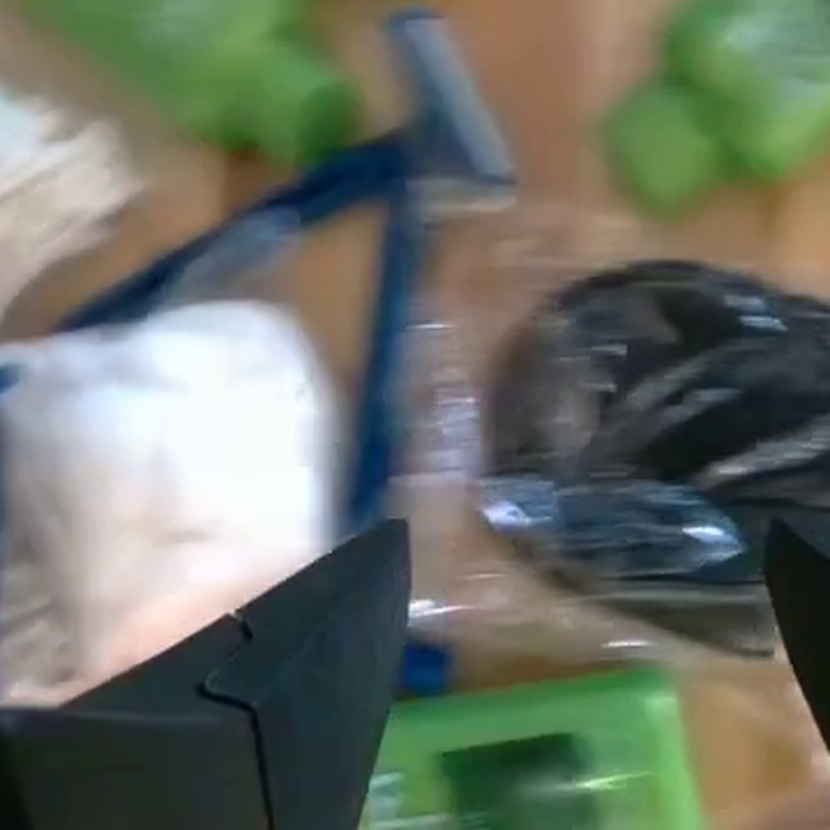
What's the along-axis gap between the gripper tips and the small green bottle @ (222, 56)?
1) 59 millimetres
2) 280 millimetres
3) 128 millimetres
1)
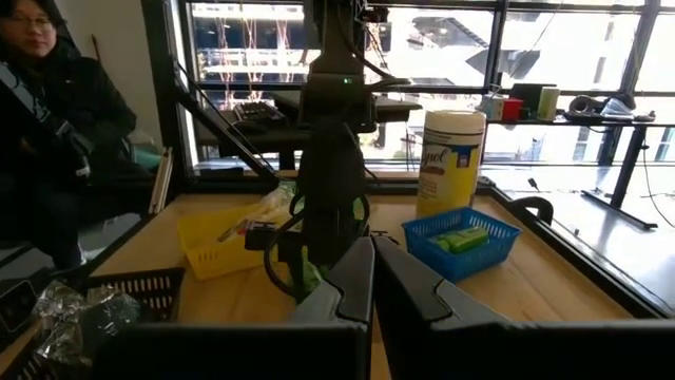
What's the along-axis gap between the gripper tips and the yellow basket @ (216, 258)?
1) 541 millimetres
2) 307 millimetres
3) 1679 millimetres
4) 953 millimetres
2)
